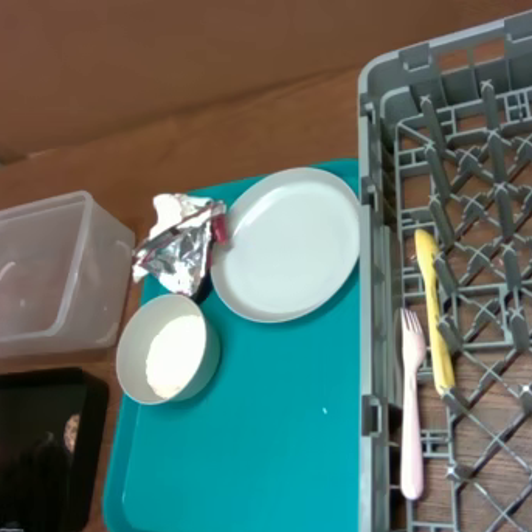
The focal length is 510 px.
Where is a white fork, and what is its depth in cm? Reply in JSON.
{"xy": [414, 343], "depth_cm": 43.5}
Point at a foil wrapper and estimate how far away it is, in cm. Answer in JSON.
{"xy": [172, 256], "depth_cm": 59.6}
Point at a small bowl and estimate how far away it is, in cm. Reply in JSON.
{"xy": [169, 307], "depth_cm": 57.5}
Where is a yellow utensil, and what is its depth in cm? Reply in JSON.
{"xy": [427, 248], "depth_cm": 45.7}
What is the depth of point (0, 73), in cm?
73.1
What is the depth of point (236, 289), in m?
0.573
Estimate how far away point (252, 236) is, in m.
0.597
